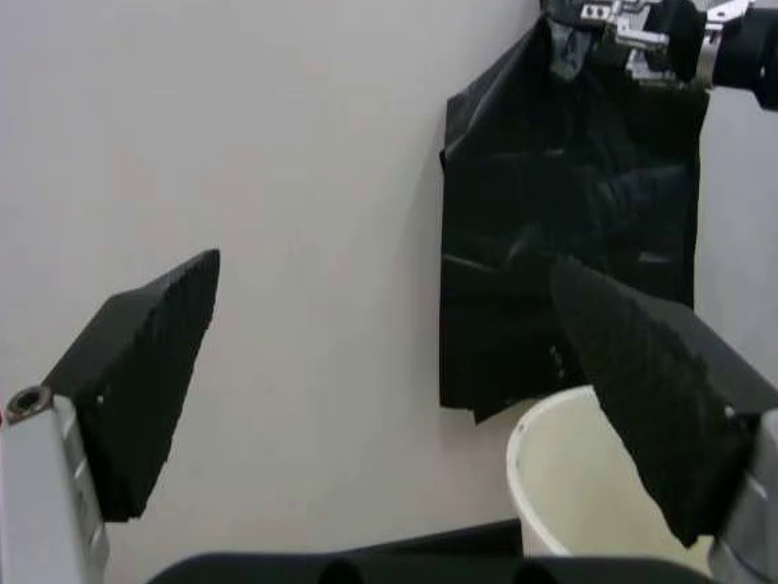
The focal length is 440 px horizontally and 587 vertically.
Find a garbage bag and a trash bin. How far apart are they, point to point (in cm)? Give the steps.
Garbage bag: pixel (580, 168), depth ≈ 52.4 cm
Trash bin: pixel (583, 502), depth ≈ 46.7 cm
Offset across the image ≈ 28.2 cm
Depth offset = 52.4 − 46.7 = 5.7 cm
Total distance = √(offset across the image² + depth offset²) = √(28.2² + 5.7²) = 28.8 cm
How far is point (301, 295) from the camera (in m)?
0.569
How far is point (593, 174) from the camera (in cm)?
52.5
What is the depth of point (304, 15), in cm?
51.3
